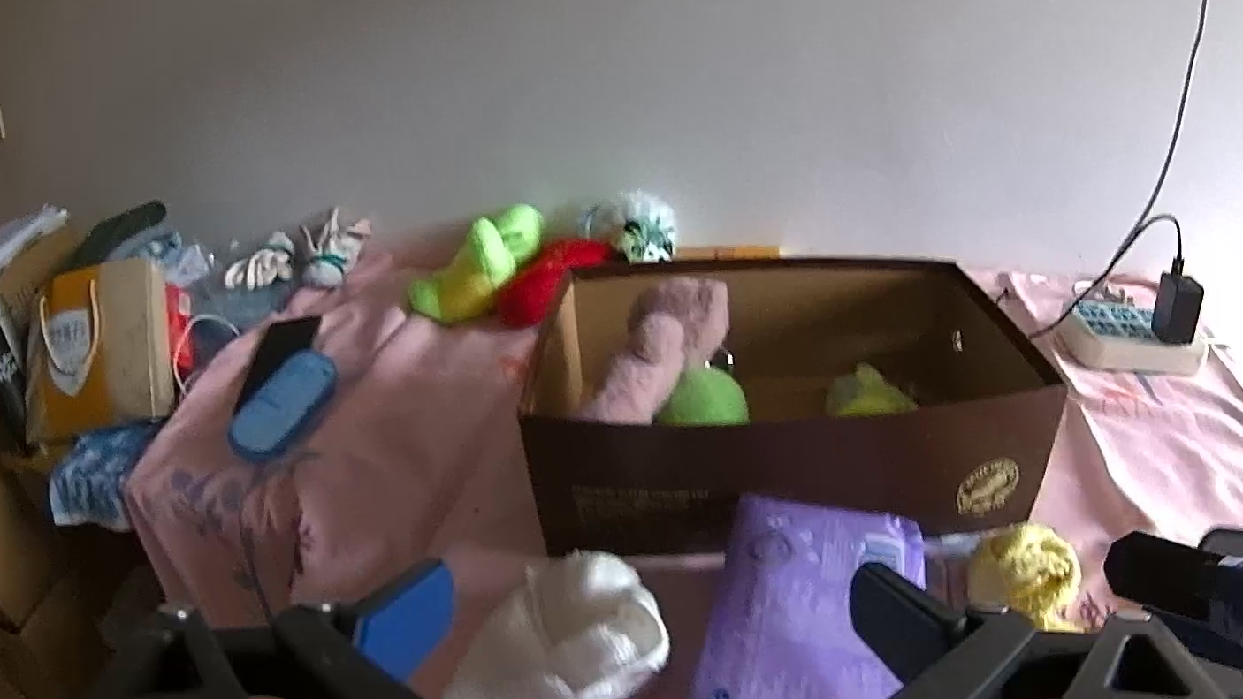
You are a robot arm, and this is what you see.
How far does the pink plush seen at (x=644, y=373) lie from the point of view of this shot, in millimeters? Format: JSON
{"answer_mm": 365}
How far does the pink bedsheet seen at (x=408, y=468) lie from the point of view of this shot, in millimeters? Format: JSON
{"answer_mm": 501}
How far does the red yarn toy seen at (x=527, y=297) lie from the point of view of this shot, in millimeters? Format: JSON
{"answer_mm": 663}
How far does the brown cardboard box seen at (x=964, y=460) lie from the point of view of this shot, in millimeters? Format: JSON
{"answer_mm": 347}
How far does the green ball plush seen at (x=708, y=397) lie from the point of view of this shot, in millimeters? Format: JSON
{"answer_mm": 412}
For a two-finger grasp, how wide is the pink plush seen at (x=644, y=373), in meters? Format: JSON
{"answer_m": 0.039}
